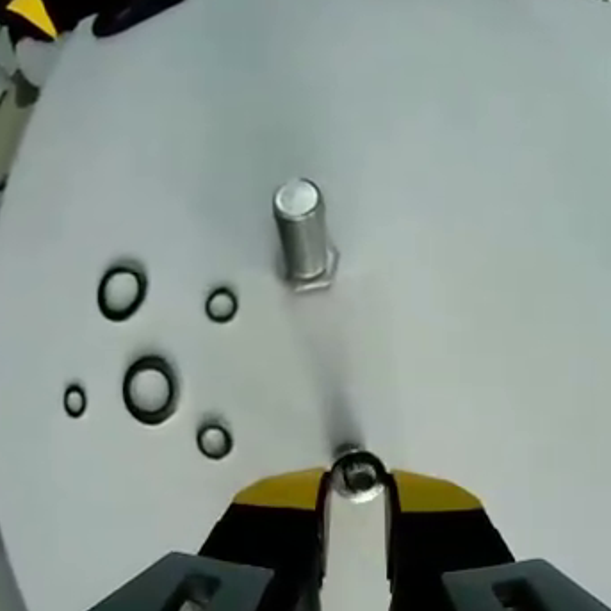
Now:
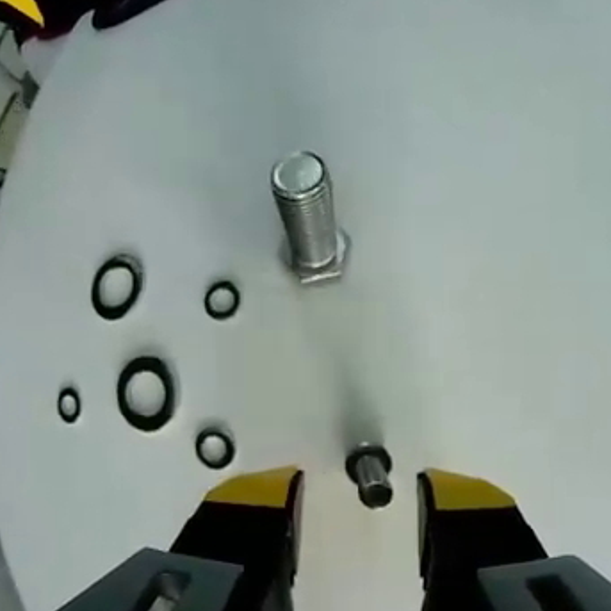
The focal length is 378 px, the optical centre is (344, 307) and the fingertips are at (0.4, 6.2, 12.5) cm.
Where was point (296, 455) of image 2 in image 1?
[289, 452]
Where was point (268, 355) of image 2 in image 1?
[263, 357]
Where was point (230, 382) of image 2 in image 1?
[228, 381]
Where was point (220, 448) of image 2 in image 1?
[220, 440]
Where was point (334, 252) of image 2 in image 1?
[324, 263]
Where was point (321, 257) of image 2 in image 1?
[313, 268]
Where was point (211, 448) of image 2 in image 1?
[211, 440]
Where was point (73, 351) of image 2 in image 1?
[79, 351]
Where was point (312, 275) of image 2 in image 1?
[305, 284]
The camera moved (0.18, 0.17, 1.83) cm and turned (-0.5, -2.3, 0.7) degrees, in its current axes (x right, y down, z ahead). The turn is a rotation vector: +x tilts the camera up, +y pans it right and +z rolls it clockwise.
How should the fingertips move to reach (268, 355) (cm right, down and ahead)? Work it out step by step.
Match in image 1: (263, 357)
Lens distortion: small
Without the rotation = (263, 357) rotated by (0.5, 2.3, -0.7) degrees = (279, 354)
Parallax in x = 279 - 268 = 11 px
Pixels from centre = 279 - 344 = -65 px
Depth = (focal length · move right - pixels from centre · move ahead) / parallax = (378 · 0.18 - (-65) · 1.83) / 11 = (68.04 - (-118.95)) / 11 = 186.99 / 11 = 17.0 cm
Right of the camera = (x - centre x) · depth / focal length = (268 - 344) · 17.0 / 378 = -3.4 cm
Down from the camera = (y - centre y) · depth / focal length = (355 - 307) · 17.0 / 378 = 2.2 cm
From the fingertips = (right, down, depth) - fingertips = (-3.4, 2.2, 17.0) - (0.4, 6.2, 12.5) = (-3.8, -4.0, 4.5) cm
Between the fingers? no
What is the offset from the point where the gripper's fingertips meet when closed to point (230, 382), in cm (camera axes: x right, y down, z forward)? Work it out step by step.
Match in image 1: (228, 381)
Lens distortion: small
Without the rotation = (228, 381) rotated by (0.5, 2.3, -0.7) degrees = (245, 378)
Parallax in x = 245 - 230 = 15 px
Pixels from centre = 245 - 344 = -99 px
Depth = (focal length · move right - pixels from centre · move ahead) / parallax = (378 · 0.18 - (-99) · 1.83) / 15 = (68.04 - (-181.17)) / 15 = 249.21 / 15 = 16.6 cm
Right of the camera ≈ -5.3 cm
Down from the camera ≈ 3.5 cm
From the fingertips = (right, down, depth) - fingertips = (-5.3, 3.5, 16.6) - (0.4, 6.2, 12.5) = (-5.7, -2.7, 4.1) cm
Between the fingers? no
